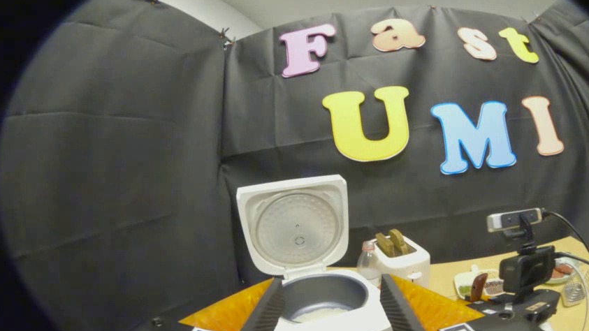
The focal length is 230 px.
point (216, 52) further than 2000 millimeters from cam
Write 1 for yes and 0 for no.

0

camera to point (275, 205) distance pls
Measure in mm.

The camera is 501 millimeters from point (275, 205).

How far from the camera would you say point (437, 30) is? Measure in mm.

Close to 717 millimeters.

